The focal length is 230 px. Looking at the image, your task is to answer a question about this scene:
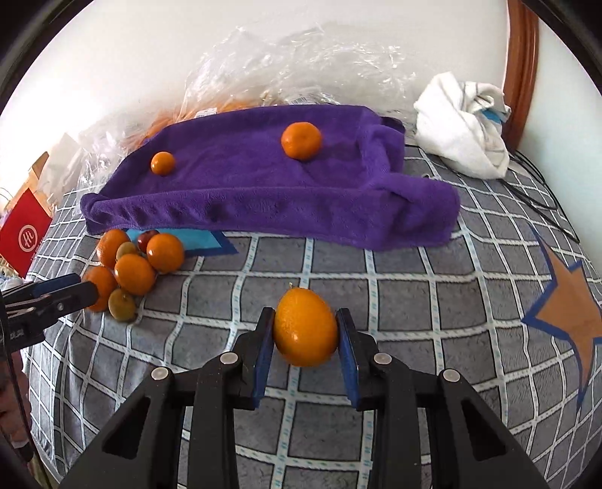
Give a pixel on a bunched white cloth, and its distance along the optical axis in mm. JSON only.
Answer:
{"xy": [463, 124], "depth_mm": 178}

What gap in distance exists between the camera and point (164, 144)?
290 mm

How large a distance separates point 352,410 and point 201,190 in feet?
0.591

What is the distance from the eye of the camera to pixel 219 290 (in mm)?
150

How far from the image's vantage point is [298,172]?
0.700 feet

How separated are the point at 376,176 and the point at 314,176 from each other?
6.7 cm

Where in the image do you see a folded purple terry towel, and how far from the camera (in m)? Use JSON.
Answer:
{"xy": [263, 188], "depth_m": 0.157}

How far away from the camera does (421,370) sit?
109 millimetres

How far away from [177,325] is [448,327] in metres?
0.179

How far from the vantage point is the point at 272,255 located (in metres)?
0.167

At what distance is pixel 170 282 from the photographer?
6.20 inches

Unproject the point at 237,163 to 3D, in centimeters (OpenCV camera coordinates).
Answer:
(-7.8, -10.6, 24.4)

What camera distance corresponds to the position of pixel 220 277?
0.156 metres

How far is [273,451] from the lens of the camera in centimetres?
8.7

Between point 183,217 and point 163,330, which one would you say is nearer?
point 163,330

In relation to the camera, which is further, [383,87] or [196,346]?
[383,87]

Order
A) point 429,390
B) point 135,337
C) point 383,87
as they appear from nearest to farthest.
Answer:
1. point 429,390
2. point 135,337
3. point 383,87

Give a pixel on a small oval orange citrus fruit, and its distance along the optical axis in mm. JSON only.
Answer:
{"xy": [305, 331], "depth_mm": 98}

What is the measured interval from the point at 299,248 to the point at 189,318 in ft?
0.306

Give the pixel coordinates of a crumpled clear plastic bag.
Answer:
(301, 56)

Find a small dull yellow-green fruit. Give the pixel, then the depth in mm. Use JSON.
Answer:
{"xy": [122, 305], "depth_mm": 132}

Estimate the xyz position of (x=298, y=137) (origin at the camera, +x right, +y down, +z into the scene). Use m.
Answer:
(-0.007, -0.120, 0.211)
